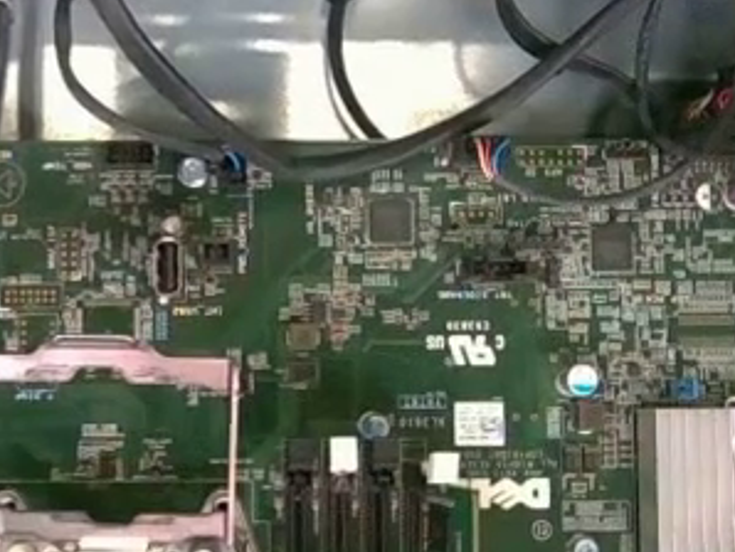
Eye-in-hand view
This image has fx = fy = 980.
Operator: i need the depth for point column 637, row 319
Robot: 269 mm
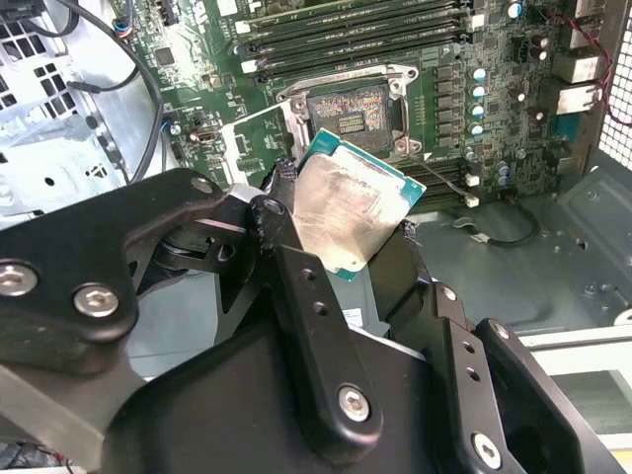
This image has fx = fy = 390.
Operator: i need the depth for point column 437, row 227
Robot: 332 mm
